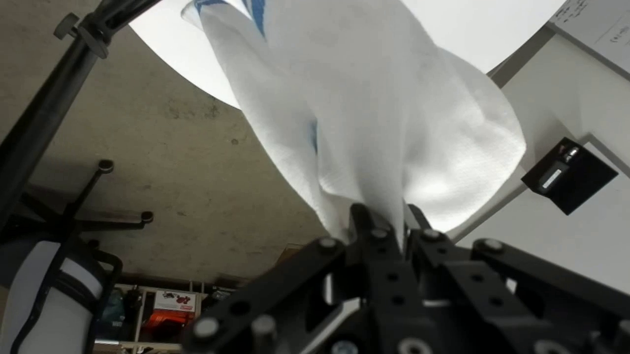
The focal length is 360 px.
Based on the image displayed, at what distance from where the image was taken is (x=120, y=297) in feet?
8.222

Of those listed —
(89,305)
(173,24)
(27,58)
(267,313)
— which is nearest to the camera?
(267,313)

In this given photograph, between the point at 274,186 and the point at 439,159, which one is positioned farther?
the point at 274,186

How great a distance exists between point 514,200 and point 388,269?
5.148ft

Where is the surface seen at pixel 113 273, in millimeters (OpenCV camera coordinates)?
(-1011, 484, 1818)

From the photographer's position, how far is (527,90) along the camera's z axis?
142.8 centimetres

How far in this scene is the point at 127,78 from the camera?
5.014 feet

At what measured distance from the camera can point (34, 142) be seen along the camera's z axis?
0.296 meters

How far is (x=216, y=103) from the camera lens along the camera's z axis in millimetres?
1667

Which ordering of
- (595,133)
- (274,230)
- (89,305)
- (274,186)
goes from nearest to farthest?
(595,133) → (89,305) → (274,186) → (274,230)

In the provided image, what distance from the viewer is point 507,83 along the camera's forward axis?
152.2 centimetres

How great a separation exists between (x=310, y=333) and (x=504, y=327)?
0.057 meters

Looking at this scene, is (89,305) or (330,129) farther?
(89,305)

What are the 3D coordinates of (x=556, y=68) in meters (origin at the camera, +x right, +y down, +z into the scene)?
(0.883, -0.399, 1.323)

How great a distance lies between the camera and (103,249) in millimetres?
2315

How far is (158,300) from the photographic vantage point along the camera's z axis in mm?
2605

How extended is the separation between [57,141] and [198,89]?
0.731 metres

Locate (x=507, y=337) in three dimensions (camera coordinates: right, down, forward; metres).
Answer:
(0.040, 0.033, 0.075)

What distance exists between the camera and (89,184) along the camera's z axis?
71.13 inches

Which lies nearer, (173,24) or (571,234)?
(173,24)

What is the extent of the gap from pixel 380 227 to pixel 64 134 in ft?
6.399

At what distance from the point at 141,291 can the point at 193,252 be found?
51.7 cm

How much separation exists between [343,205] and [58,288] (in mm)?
1793
